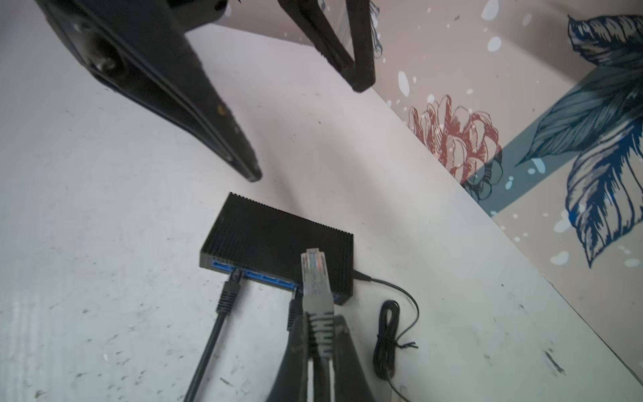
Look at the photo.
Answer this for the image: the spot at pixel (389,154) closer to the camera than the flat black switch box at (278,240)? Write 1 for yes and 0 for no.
0

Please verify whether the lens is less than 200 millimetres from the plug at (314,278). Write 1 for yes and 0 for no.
1

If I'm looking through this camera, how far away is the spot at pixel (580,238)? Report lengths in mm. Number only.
384

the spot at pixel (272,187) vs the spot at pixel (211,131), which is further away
spot at pixel (272,187)

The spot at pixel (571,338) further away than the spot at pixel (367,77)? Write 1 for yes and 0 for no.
1

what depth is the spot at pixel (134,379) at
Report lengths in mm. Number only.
149

